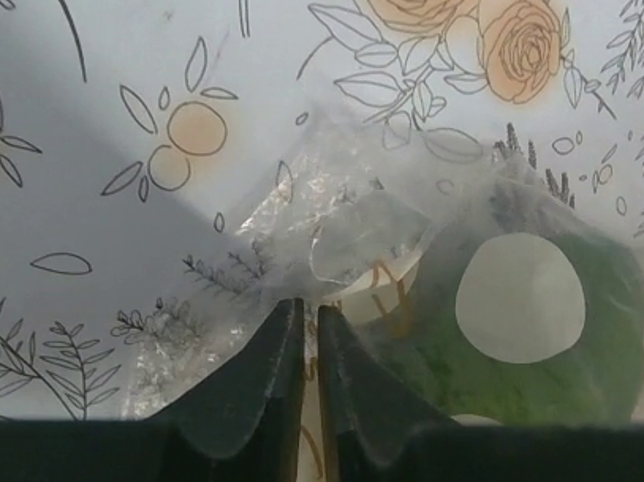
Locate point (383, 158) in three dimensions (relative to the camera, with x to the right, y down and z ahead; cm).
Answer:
(1.5, -2.0, 15.3)

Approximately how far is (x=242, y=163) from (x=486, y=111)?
0.222 feet

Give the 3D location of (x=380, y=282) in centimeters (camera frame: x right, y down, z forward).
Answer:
(1.5, 1.1, 16.4)

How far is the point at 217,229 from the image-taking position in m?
0.14

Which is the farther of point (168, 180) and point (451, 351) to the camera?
point (451, 351)

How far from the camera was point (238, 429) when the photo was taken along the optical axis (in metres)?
0.07

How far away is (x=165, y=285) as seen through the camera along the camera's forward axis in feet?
0.45

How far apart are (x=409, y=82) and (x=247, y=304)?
0.216 ft

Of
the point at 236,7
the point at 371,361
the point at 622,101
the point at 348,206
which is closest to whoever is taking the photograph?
the point at 371,361

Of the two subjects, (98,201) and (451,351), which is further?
(451,351)

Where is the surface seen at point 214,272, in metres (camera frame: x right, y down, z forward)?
(-0.025, 0.007, 0.143)

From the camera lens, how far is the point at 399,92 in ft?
0.48

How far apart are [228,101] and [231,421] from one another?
0.242ft

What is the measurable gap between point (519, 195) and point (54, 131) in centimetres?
12.1

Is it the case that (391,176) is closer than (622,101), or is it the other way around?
(391,176)

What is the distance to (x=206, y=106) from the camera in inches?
5.04

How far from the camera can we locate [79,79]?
0.377ft

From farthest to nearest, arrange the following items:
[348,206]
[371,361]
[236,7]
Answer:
[348,206], [236,7], [371,361]

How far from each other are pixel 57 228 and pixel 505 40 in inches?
4.54

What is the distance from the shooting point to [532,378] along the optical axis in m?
0.15

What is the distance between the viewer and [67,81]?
0.11 metres

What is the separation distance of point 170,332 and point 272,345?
0.04 meters

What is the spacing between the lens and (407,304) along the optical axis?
163 millimetres
